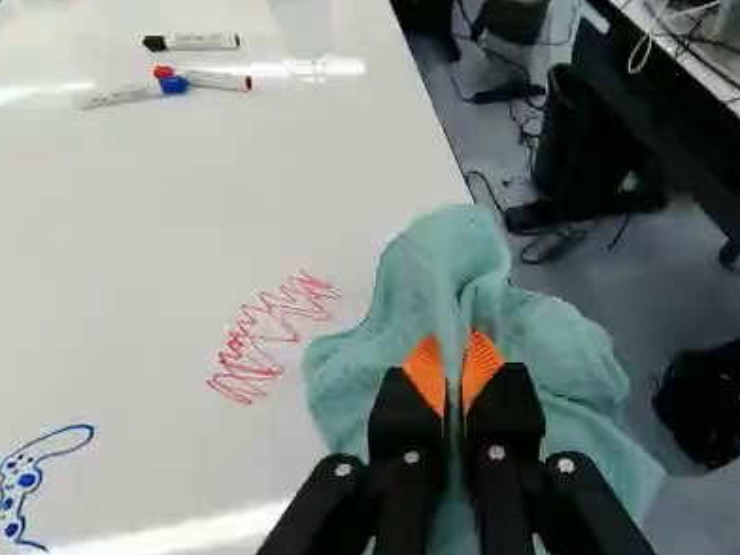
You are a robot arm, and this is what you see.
The surface at (733, 261) is less than 200cm from camera, true?
yes
Depth check: which is nearer the camera, the red scribble near (274, 336) or the surface at (727, 259)?
The red scribble near (274, 336).
For this image, determine the depth of the surface at (576, 448). Give it in centimetres.
About 16.5cm from the camera.
Quick one: depth of the surface at (470, 397)? Give it in centimetres.
Close to 15.2cm.
